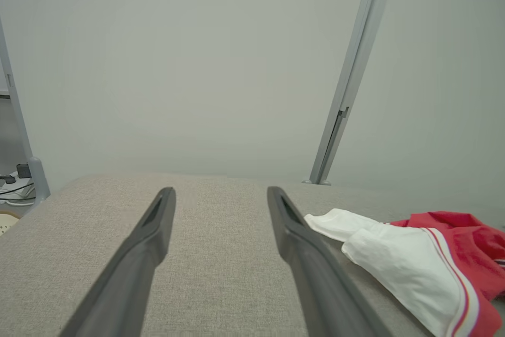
If the robot shifts sideways to the camera's right, does it go toward or away from the garment at column 444, row 260?
toward
To keep a napkin apart from the white cloth at column 393, row 251, which side of the photo, right or left, should it be placed on?
left
The garment at column 444, row 260 would linger in the frame longest under a pan in which direction, right or left?
right
